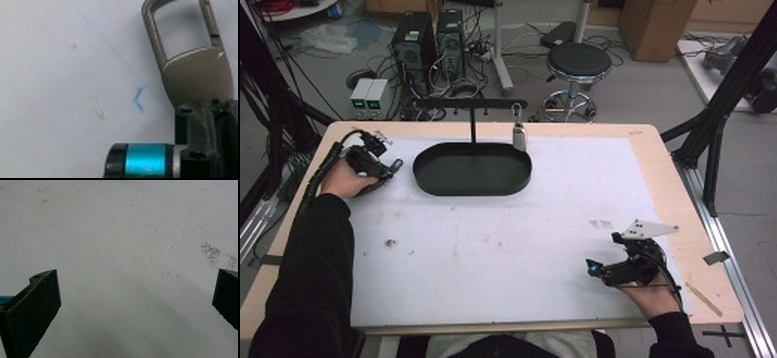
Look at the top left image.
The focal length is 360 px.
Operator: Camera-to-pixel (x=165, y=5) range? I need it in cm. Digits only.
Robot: 12.4
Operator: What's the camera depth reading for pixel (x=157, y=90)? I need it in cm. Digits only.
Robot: 12.0
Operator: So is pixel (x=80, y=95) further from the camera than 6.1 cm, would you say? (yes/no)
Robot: Yes
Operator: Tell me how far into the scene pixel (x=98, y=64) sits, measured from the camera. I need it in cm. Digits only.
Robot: 12.8
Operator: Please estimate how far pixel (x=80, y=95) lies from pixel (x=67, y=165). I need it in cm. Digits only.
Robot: 2.4
